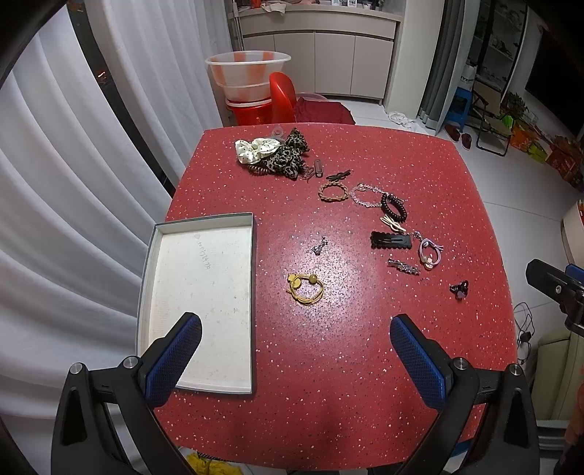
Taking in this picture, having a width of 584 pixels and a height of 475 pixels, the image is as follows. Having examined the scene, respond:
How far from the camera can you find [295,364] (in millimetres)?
303

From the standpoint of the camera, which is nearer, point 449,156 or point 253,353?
point 253,353

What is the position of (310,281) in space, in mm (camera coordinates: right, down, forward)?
(26, 49, 352)

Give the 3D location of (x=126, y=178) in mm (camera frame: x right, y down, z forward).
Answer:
(-445, -191, 455)

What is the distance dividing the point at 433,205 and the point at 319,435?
0.482 meters

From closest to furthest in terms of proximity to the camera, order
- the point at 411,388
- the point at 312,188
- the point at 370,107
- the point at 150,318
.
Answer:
the point at 411,388 → the point at 150,318 → the point at 312,188 → the point at 370,107

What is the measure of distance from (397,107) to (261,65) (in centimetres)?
117.3

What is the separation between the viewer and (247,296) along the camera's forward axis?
1.147 feet

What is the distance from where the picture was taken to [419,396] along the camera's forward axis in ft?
0.860

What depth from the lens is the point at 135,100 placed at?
16.30 inches

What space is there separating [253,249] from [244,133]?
36.4cm

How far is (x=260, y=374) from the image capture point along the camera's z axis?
298 mm

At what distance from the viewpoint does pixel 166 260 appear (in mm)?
385

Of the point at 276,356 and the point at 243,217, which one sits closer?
the point at 276,356

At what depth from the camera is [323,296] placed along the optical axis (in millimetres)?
346

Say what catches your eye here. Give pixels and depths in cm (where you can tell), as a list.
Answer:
- brown braided bracelet (332, 192)
- red chair (283, 97): 74.0 cm
- black hair clip (391, 240): 37.6 cm
- red speckled table (329, 402): 27.4 cm
- shallow grey tray (248, 292): 35.2 cm
- yellow hair tie (306, 289)

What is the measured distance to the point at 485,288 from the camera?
324mm

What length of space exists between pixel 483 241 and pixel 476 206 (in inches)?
3.89
